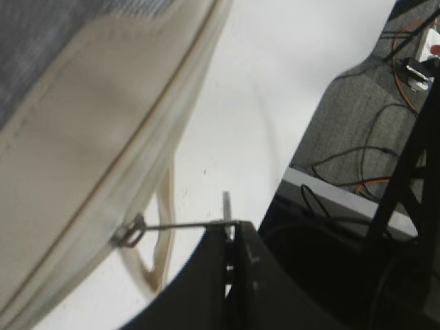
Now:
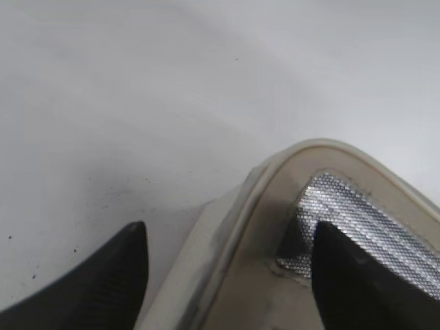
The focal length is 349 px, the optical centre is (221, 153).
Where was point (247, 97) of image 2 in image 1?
out of view
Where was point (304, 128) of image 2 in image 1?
out of view
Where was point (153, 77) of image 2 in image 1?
out of view
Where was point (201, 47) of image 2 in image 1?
out of view
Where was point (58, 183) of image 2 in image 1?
out of view
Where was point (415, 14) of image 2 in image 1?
out of view
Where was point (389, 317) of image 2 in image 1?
on the gripper
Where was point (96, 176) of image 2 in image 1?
out of view
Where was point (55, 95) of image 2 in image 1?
out of view
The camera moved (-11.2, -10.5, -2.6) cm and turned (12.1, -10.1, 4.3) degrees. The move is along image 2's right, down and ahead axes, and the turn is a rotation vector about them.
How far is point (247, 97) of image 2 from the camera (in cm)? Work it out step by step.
In image 1: out of view, so can't triangulate
Depth ≈ 29.9 cm
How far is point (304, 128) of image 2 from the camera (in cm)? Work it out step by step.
In image 1: out of view, so can't triangulate
Depth ≈ 30.2 cm
